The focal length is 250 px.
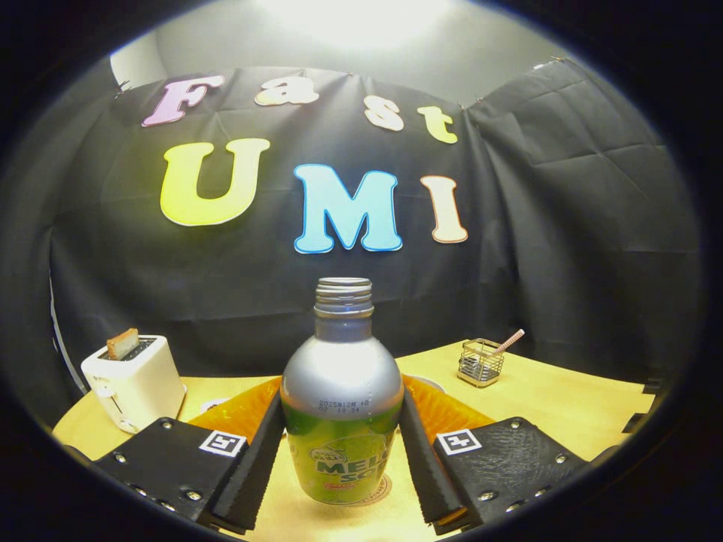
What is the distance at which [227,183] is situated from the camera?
53.4cm

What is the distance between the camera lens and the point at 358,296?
0.107 metres

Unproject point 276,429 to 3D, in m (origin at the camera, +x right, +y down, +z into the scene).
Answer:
(-0.039, 0.087, 0.089)

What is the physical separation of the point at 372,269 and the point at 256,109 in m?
0.700

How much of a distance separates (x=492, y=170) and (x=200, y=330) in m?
1.328

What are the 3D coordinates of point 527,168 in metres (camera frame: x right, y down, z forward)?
(0.735, -0.517, 0.809)

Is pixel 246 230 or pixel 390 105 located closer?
pixel 246 230

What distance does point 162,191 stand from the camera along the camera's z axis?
0.452m

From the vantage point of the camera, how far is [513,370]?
19.03 inches

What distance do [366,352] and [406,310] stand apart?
0.670m

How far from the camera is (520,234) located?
0.860 metres

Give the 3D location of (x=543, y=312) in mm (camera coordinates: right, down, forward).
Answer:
(705, 169, 749)

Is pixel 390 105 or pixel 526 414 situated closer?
pixel 526 414

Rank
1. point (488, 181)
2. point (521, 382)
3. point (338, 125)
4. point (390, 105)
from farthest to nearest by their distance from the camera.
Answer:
point (488, 181), point (390, 105), point (338, 125), point (521, 382)

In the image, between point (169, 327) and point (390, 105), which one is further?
point (390, 105)

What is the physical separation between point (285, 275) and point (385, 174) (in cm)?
48.3

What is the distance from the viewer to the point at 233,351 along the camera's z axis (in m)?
0.530

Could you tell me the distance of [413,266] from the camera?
773 millimetres

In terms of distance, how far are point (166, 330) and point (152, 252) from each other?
0.227 meters

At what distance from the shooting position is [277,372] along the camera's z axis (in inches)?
22.69

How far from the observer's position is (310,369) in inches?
3.89

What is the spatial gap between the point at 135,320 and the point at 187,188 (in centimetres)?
41.6

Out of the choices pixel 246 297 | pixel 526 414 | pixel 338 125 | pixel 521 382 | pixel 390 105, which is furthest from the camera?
pixel 390 105
